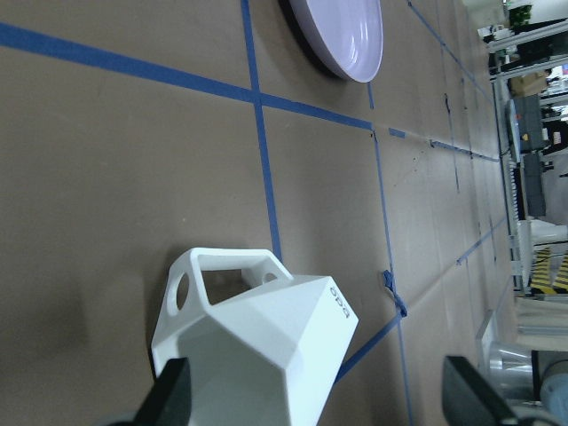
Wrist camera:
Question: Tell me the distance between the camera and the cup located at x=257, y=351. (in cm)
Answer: 17.9 cm

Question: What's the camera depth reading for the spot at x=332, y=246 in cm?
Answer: 38.6 cm

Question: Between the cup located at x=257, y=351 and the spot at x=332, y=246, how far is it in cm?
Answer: 21.7 cm

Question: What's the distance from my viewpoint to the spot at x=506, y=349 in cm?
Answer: 98.3 cm

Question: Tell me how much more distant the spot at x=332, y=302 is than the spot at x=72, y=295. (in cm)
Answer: 7.1 cm

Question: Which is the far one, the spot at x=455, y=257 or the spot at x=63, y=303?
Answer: The spot at x=455, y=257

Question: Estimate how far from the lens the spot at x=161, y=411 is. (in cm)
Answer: 11.2 cm

